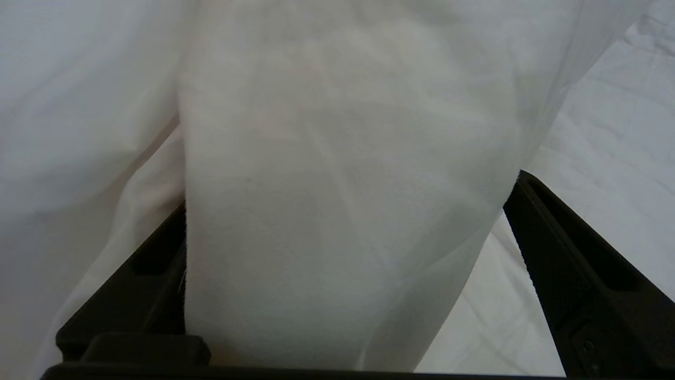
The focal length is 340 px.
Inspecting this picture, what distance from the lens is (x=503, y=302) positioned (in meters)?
0.200

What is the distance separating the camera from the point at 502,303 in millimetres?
200

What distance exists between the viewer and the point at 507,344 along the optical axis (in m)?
0.188

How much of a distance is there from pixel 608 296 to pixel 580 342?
0.043 feet

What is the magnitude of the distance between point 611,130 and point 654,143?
3.4 centimetres

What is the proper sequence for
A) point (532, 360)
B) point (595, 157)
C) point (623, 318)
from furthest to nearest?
point (595, 157)
point (532, 360)
point (623, 318)

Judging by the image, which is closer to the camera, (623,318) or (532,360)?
(623,318)

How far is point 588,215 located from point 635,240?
3.2 centimetres

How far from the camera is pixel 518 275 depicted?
0.209m

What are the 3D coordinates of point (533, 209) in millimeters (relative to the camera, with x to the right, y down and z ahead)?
(54, 4, 94)

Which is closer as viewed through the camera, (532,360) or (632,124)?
(532,360)

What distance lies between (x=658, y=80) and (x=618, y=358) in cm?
35.6

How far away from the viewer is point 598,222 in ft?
0.754

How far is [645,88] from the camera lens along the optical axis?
295 mm

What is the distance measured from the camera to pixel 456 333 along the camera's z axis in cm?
18.9

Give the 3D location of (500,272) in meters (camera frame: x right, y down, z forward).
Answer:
(0.100, 0.048, 0.209)

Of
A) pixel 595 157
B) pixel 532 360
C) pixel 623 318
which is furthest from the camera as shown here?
pixel 595 157

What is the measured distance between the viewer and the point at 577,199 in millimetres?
237

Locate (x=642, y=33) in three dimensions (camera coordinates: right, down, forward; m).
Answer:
(0.300, -0.159, 0.334)

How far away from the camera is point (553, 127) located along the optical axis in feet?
0.879

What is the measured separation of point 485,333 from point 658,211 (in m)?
0.166

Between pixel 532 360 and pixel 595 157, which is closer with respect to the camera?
pixel 532 360

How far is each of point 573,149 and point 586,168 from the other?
1.8 centimetres
